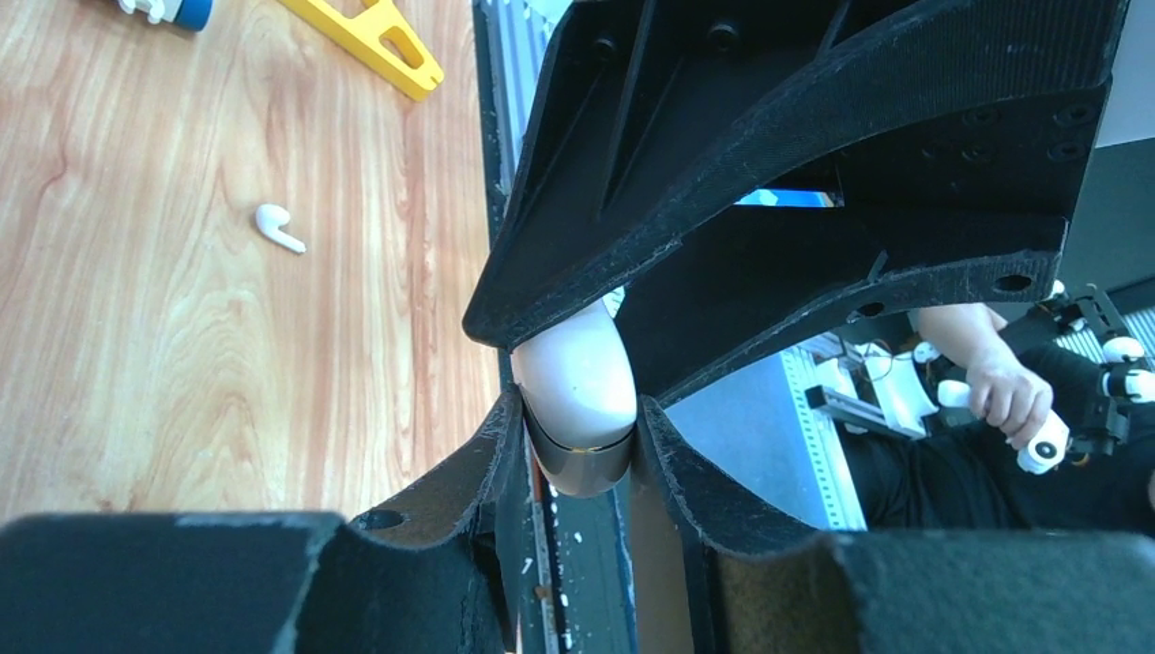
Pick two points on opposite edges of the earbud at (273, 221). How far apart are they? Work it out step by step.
True size ≈ 2.6 cm
Opposite edges: (265, 204), (287, 248)
Size in the image = √((287 − 265)² + (248 − 204)²) = 49 px
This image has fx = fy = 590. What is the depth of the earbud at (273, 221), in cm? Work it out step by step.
Distance from the camera = focal length × true size / size in the image = 590 × 2.6 / 49 = 31.3 cm
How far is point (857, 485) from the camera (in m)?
0.896
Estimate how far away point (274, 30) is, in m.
0.385
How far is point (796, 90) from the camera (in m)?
0.095
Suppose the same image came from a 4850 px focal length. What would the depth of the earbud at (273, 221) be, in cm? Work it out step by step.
Distance from the camera = focal length × true size / size in the image = 4850 × 2.6 / 49 = 257.3 cm
